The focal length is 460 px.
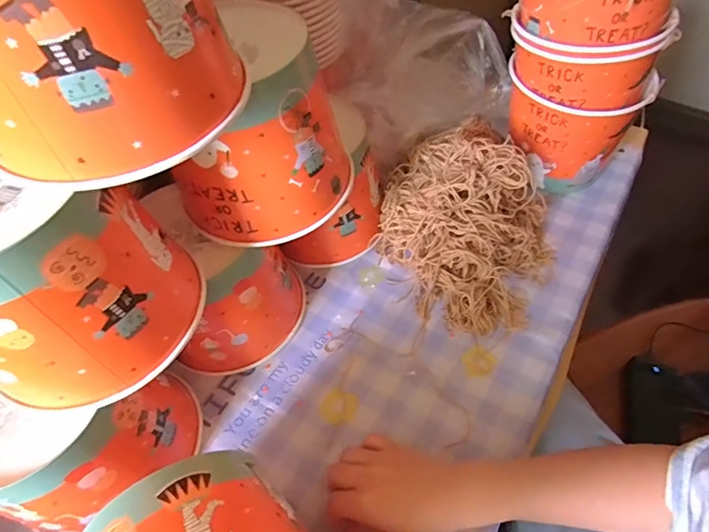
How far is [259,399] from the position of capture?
0.474 m

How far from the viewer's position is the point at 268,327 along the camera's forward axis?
0.476m

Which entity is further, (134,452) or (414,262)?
(414,262)

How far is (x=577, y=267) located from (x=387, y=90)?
0.331 meters

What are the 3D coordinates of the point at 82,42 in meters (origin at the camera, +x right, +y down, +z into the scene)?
(-0.120, -0.099, 0.222)

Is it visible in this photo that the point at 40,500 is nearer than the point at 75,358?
No

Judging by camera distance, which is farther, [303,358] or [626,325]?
[626,325]

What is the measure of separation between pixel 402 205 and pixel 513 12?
0.250 metres

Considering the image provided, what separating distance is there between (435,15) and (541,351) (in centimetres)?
44.0

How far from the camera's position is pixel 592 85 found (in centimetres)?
47.5

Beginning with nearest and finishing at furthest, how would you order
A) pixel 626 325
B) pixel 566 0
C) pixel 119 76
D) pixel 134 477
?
1. pixel 119 76
2. pixel 134 477
3. pixel 566 0
4. pixel 626 325

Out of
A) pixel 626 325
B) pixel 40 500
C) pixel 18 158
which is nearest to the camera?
pixel 18 158

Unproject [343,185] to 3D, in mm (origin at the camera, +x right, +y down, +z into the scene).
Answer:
(-8, -74, 431)

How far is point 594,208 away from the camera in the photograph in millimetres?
584

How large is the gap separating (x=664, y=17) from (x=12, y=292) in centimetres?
60.0

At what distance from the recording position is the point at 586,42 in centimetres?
45.1

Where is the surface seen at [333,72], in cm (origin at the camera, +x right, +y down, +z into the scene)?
(-2.3, -24.0, 58.9)

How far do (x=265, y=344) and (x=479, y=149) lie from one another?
12.77 inches

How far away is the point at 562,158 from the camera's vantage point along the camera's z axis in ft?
1.832

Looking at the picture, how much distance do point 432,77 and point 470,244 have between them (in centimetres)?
27.8

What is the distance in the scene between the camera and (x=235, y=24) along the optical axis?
378 mm

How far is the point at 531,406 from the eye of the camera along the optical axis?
1.411 ft

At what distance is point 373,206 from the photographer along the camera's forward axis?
1.794 ft
